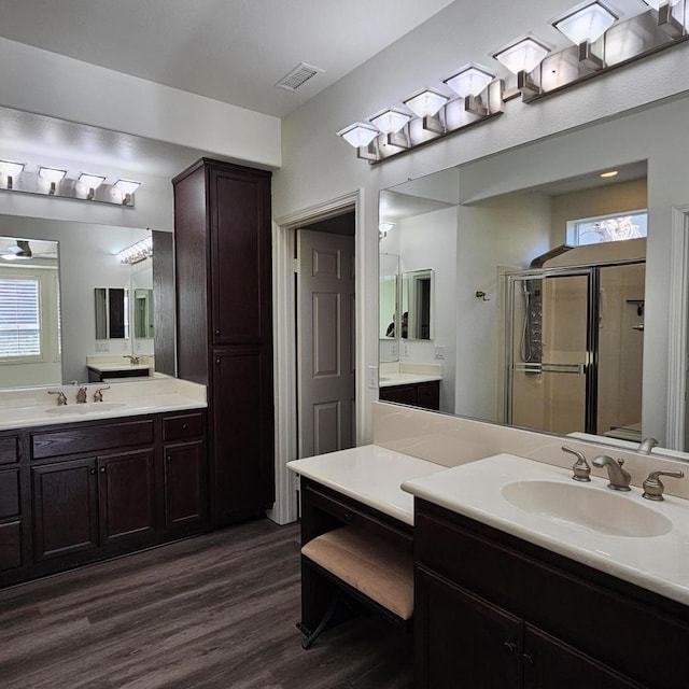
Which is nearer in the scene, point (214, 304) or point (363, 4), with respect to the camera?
point (363, 4)

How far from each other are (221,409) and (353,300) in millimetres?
1325

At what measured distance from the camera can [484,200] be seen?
2010mm

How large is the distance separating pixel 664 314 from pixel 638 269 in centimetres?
17

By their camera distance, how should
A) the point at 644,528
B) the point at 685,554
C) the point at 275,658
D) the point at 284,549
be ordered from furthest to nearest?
the point at 284,549
the point at 275,658
the point at 644,528
the point at 685,554

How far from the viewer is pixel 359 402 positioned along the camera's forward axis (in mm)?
2641

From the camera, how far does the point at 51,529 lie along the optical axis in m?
2.62

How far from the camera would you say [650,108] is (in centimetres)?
150

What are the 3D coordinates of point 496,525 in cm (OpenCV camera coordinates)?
(39, 47, 124)

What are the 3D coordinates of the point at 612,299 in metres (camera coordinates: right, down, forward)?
(0.90, -0.15, 1.63)

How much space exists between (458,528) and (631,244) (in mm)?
1059

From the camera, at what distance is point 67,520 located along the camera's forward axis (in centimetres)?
267

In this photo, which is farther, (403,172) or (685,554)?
(403,172)

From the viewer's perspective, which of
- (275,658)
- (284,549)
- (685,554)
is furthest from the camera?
(284,549)

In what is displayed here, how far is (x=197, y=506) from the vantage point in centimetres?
313

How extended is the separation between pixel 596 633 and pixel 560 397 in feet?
2.86

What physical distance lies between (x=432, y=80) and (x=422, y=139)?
25 centimetres

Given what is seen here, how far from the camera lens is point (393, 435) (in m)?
2.41

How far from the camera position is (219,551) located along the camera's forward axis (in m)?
2.95

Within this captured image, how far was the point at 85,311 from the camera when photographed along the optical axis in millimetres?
3166

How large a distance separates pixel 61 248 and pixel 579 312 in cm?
303

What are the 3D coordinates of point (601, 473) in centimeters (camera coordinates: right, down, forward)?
(85, 43, 160)

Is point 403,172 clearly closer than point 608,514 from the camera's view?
No
